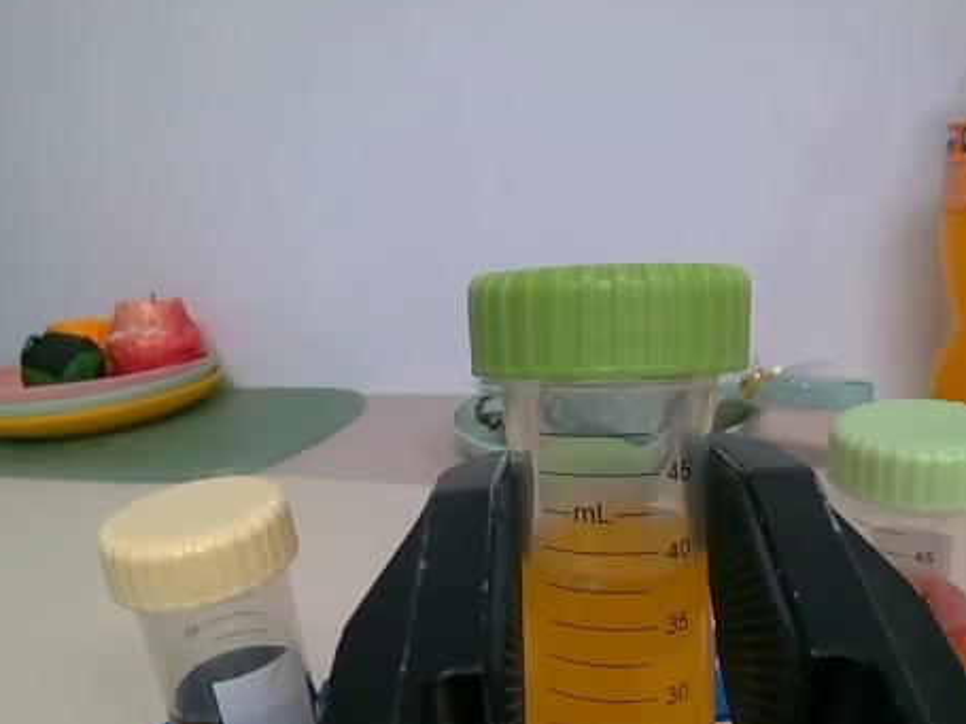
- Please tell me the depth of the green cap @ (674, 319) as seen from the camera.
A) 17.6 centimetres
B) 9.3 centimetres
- B)
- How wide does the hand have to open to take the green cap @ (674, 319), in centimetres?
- 1.2 centimetres
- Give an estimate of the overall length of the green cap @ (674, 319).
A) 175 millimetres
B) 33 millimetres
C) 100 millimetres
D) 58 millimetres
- B)
